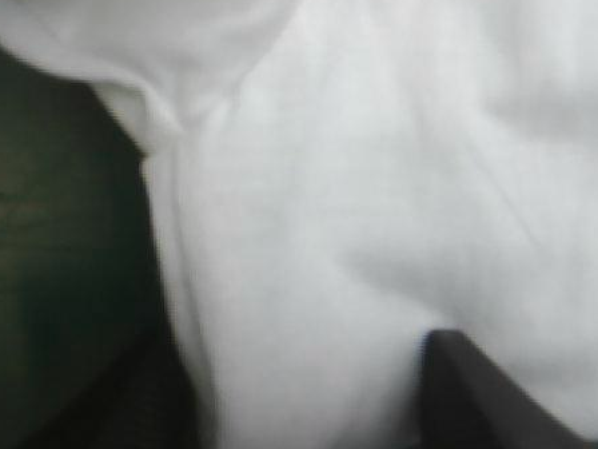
distance camera to the point at <374, 207>:
4.3 inches.
camera depth of the point at <470, 229>:
4.3 inches.
the point at <374, 207> / the point at <32, 338> distance:
2.5 inches.
distance from camera to the point at <375, 396>:
4.5 inches.
the point at <182, 424> distance to camera:
4.7 inches.
the point at <322, 191> depth:
4.2 inches.
the point at <32, 338> camera range:
4.6 inches.
